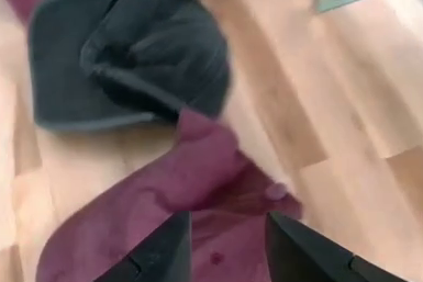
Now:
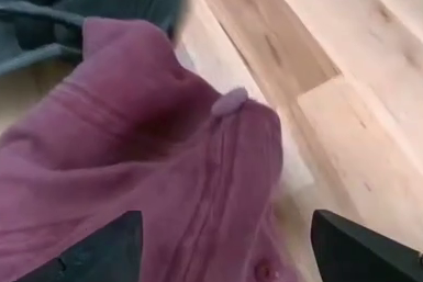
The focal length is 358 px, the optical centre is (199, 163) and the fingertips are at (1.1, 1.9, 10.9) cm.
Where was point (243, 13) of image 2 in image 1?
[268, 100]
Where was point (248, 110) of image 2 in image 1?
[291, 200]
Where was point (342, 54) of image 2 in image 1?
[330, 145]
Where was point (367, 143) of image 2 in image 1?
[338, 207]
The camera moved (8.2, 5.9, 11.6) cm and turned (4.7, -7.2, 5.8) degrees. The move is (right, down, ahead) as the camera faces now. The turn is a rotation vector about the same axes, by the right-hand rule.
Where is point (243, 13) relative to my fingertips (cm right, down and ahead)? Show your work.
Match in image 1: (268, 100)
Lens distortion: small
With the camera's turn undone = (268, 100) rotated by (-4.7, 7.2, -5.8) degrees = (309, 119)
Parallax in y = 119 - 13 = 106 px
Pixels from centre = 119 - 163 = -44 px
Depth = (focal length * move down - pixels from centre * move ahead) / parallax = (358 * 5.9 - (-44) * 11.6) / 106 = (2112.2 - (-510.4)) / 106 = 2622.6 / 106 = 24.7 cm
Right of the camera = (x - centre x) * depth / focal length = (243 - 199) * 24.7 / 358 = 3.0 cm
Down from the camera = (y - centre y) * depth / focal length = (13 - 163) * 24.7 / 358 = -10.3 cm
From the fingertips = (right, down, depth) - fingertips = (3.0, -10.3, 24.7) - (1.1, 1.9, 10.9) = (1.9, -12.2, 13.8) cm
Between the fingers? no
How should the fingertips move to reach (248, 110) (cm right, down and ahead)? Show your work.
Match in image 1: (291, 200)
Lens distortion: small
With the camera's turn undone = (291, 200) rotated by (-4.7, 7.2, -5.8) degrees = (347, 220)
Parallax in y = 220 - 110 = 110 px
Pixels from centre = 220 - 163 = 57 px
Depth = (focal length * move down - pixels from centre * move ahead) / parallax = (358 * 5.9 - 57 * 11.6) / 110 = (2112.2 - 661.2) / 110 = 1451 / 110 = 13.2 cm
Right of the camera = (x - centre x) * depth / focal length = (248 - 199) * 13.2 / 358 = 1.8 cm
Down from the camera = (y - centre y) * depth / focal length = (110 - 163) * 13.2 / 358 = -2.0 cm
From the fingertips = (right, down, depth) - fingertips = (1.8, -2.0, 13.2) - (1.1, 1.9, 10.9) = (0.7, -3.9, 2.3) cm
Between the fingers? no
